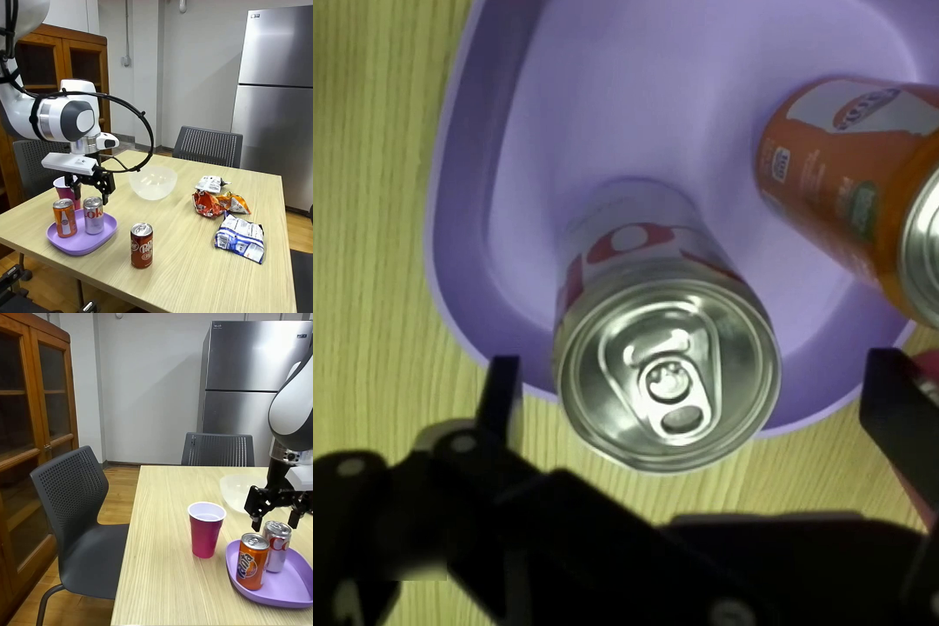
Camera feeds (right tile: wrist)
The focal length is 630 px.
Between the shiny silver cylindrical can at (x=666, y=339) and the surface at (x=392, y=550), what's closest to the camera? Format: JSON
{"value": "surface at (x=392, y=550)"}
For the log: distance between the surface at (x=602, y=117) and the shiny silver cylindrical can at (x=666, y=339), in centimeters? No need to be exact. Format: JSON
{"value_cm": 12}
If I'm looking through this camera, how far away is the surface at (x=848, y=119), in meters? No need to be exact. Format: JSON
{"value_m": 0.18}
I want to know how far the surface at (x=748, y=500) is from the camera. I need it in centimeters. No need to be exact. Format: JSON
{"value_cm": 31}
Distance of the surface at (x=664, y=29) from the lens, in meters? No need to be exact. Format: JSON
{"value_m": 0.22}
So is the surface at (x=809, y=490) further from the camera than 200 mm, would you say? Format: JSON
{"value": true}
